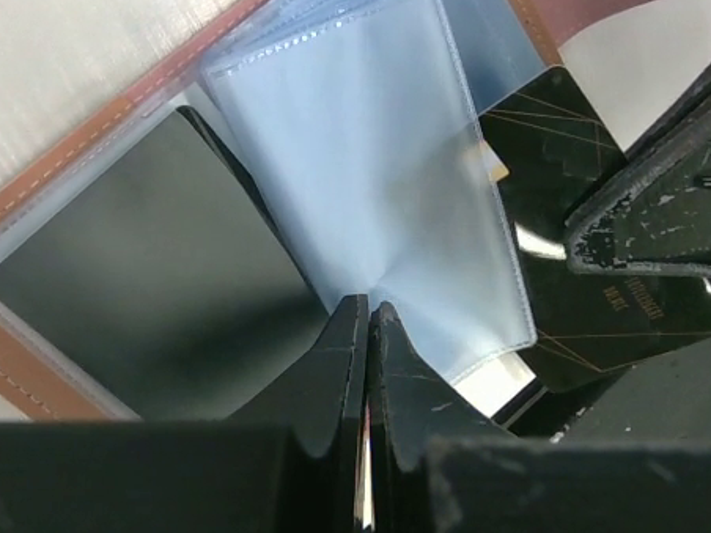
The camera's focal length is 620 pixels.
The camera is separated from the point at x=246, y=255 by 13.7cm.
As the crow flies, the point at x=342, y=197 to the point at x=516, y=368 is 8.9cm.
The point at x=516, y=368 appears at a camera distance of 19.1cm.
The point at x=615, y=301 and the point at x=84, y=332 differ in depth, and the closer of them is the point at x=84, y=332.
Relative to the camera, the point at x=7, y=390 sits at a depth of 12.6cm.
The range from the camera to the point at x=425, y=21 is 13.7cm.
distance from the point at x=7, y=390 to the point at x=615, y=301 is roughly 14.2cm
